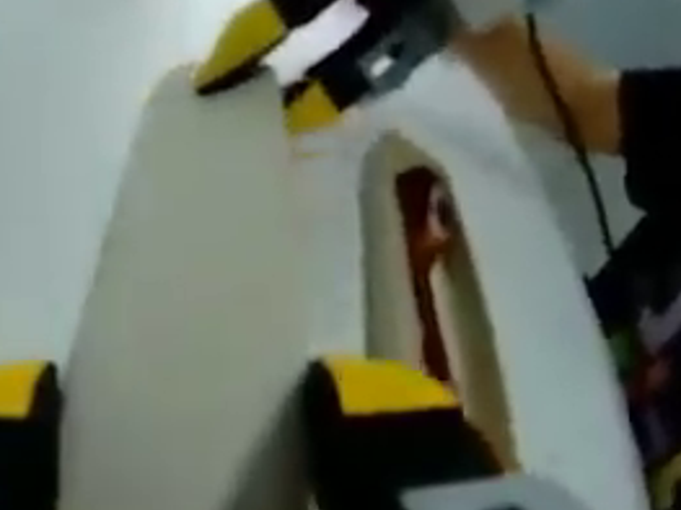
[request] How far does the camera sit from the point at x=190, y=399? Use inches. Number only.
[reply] 4.6
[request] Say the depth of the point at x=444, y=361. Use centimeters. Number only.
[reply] 22.0
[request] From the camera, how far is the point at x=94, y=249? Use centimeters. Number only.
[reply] 15.2
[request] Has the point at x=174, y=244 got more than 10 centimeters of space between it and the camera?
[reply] Yes
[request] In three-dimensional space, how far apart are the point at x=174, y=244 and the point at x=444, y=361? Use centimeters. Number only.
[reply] 12.6
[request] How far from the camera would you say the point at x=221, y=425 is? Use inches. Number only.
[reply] 4.6
